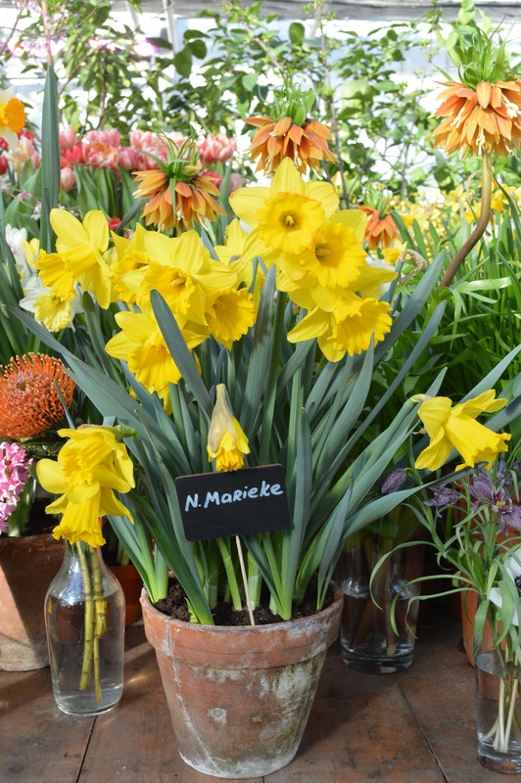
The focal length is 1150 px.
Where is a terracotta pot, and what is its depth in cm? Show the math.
Position in the image: (469, 625)
Edge pixels: (466, 590), (475, 664)
Size in pixels = √((475 − 466)² + (664 − 590)²) = 75 px
Real size ≈ 8.6 cm
Depth = focal length × real size ÷ size in pixels = 1150 × 8.6 ÷ 75 = 131.9 cm
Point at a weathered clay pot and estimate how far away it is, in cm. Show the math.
Position in the image: (241, 687)
Edge pixels: (170, 713), (337, 632)
Size in pixels = √((337 − 170)² + (713 − 632)²) = 186 px
Real size ≈ 18.6 cm
Depth = focal length × real size ÷ size in pixels = 1150 × 18.6 ÷ 186 = 115.0 cm
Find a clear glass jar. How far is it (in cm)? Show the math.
Position in the image: (84, 633)
Edge pixels: (80, 541), (88, 713)
Size in pixels = √((88 − 80)² + (713 − 541)²) = 172 px
Real size ≈ 19.5 cm
Depth = focal length × real size ÷ size in pixels = 1150 × 19.5 ÷ 172 = 130.4 cm
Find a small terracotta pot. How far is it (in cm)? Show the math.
Position in the image: (129, 590)
Edge pixels: (125, 566), (134, 621)
Size in pixels = √((134 − 125)² + (621 − 566)²) = 56 px
Real size ≈ 7.3 cm
Depth = focal length × real size ÷ size in pixels = 1150 × 7.3 ÷ 56 = 149.9 cm
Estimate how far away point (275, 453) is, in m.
1.203
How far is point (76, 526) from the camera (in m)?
1.042
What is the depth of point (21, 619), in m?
1.396
